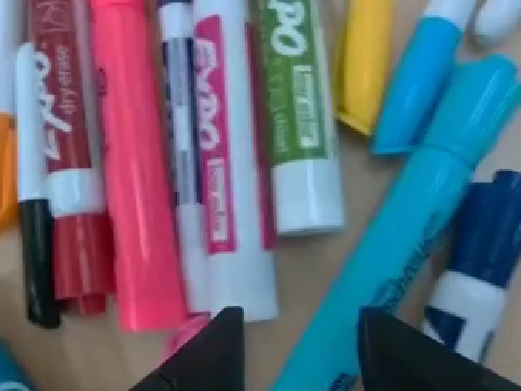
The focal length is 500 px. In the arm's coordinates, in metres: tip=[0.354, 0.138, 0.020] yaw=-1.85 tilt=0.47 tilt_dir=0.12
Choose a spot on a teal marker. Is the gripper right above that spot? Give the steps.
Teal marker: at (384, 267)
Spot straight below the gripper: (309, 317)
Error right in the picture ~ 0.018 m
Error up in the picture ~ 0.013 m
Picture right, in the arm's axes = (cos(yaw), sin(yaw)) = (cos(-1.85), sin(-1.85)) = (-0.276, -0.961)
Picture up, in the arm's axes = (-sin(yaw), cos(yaw)) = (0.961, -0.276)
Move = error right * picture right + error up * picture up = 0.018 * (-0.276, -0.961) + 0.013 * (0.961, -0.276) = (0.008, -0.021) m
Goal = tip + move = (0.354, 0.138) + (0.008, -0.021) = (0.362, 0.117) m
Distance to move = sqrt(0.008**2 + (-0.021)**2) = 0.022 m
Lined up (within 0.02 m)? 0.022 >= 0.02, so no
